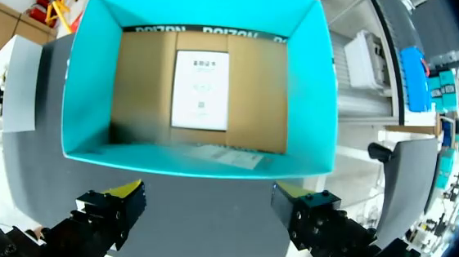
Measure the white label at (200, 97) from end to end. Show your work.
Real size ≈ 16.3 cm
Edge pixels: (199, 129), (202, 51)
Size in pixels = √((202 - 199)² + (129 - 51)²) = 78 px
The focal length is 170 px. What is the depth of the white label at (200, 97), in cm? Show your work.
Depth = focal length × real size / size in pixels = 170 × 16.3 / 78 = 35.5 cm
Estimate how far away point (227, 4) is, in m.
0.253
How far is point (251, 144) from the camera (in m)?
0.344
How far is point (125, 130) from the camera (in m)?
0.340
